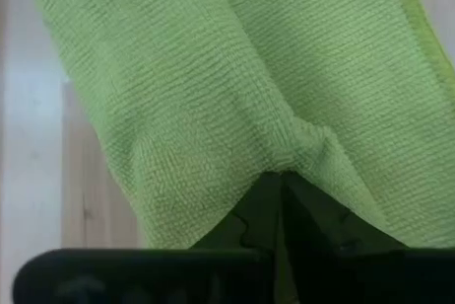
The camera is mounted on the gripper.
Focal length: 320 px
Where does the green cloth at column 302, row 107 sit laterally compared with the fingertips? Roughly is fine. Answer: Right: 1 cm
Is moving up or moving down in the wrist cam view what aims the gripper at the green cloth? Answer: Up
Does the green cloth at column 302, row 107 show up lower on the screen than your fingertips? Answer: No
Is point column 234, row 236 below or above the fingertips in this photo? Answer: Below
